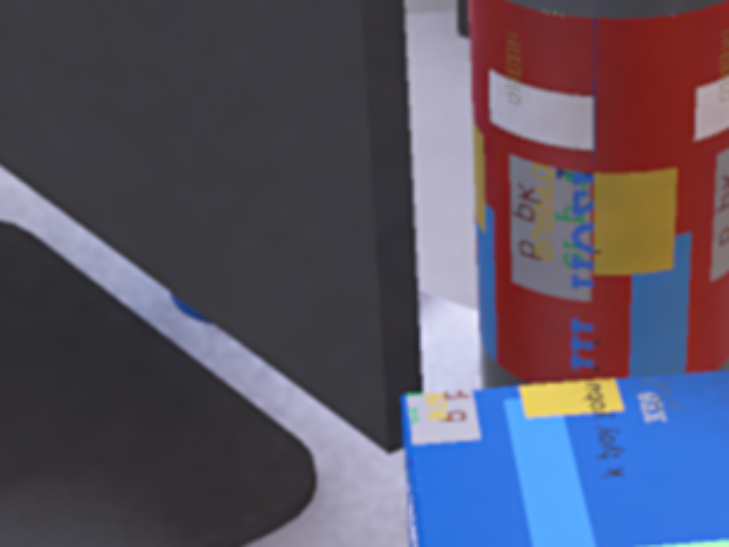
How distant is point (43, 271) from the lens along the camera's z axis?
2.139ft

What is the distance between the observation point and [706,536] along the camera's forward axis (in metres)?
0.255

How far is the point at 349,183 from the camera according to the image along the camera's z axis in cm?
30.4

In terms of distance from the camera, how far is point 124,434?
22.16 inches

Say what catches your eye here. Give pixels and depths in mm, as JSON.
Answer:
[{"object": "monitor", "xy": [102, 79], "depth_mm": 368}]
